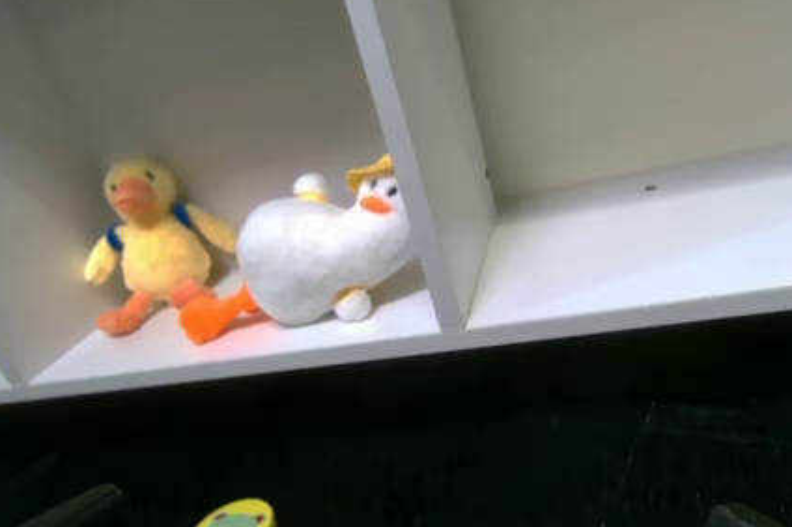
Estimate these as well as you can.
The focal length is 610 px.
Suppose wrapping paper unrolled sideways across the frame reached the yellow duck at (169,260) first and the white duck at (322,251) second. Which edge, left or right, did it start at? left
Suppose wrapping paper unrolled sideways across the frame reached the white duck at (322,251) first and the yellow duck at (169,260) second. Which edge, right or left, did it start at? right
